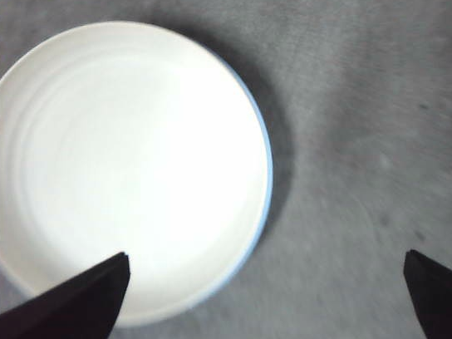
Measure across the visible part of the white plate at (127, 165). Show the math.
True size ≈ 19.8 cm
Opposite edges: (133, 22), (133, 325)
Apparent size = 325 - 22 = 303 px
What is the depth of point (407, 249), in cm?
25.1
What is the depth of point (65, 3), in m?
0.288
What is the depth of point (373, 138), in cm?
25.4
